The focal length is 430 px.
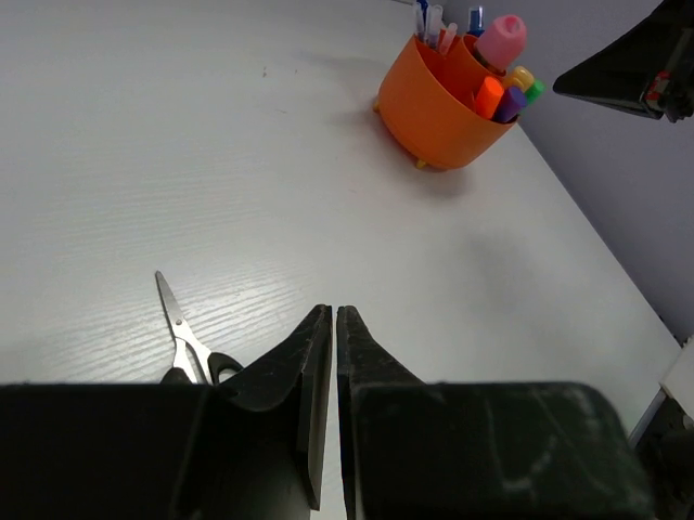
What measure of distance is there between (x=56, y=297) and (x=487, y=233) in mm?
423

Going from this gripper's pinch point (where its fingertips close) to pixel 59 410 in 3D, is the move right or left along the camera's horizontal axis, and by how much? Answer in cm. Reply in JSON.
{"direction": "left", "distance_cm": 1.7}

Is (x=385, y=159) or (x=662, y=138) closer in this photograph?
(x=385, y=159)

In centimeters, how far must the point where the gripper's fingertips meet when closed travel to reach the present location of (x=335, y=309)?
18.6

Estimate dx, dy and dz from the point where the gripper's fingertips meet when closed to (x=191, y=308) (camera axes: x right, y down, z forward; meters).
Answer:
(-0.098, 0.011, 0.128)

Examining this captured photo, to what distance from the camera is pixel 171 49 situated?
1.275 ft

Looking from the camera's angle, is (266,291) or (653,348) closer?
(266,291)

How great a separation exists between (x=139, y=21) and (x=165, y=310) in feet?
0.953

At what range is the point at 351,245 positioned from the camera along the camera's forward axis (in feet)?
1.243

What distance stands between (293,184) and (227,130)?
0.244 feet

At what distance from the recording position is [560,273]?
540mm

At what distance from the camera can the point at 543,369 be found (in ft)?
1.404

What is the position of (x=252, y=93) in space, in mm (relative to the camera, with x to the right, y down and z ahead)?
(-96, -169, 414)

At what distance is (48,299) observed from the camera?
239 mm

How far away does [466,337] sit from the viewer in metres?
0.394

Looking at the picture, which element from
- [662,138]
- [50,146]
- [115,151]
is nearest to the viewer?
[50,146]

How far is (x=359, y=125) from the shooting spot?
1.570 feet

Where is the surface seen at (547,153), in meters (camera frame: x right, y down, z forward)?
(0.350, -0.201, 0.749)

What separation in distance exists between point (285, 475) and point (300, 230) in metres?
0.301

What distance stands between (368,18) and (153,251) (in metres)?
0.522

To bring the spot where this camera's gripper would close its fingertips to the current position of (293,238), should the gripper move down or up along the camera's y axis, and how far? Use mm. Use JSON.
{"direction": "up", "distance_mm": 39}

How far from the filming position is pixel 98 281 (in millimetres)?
257

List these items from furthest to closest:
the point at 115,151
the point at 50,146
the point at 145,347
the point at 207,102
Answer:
the point at 207,102 > the point at 115,151 > the point at 50,146 > the point at 145,347

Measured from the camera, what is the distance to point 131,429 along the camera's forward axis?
0.032 meters

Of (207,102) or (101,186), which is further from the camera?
(207,102)

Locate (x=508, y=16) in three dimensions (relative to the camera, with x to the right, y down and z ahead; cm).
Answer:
(15.6, -24.7, 41.5)

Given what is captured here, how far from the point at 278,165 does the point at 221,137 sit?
0.053 meters
